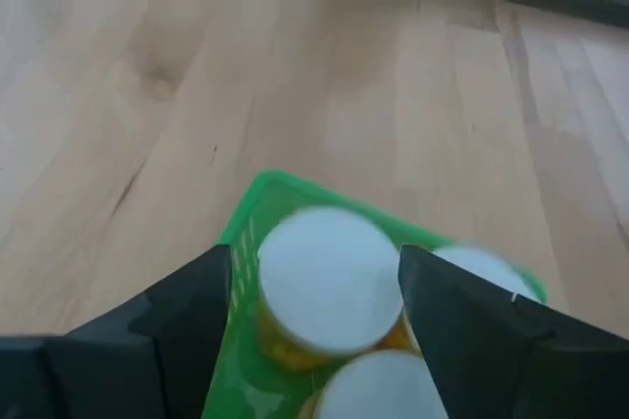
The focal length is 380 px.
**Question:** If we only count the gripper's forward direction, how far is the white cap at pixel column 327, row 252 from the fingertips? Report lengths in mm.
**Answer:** About 8 mm

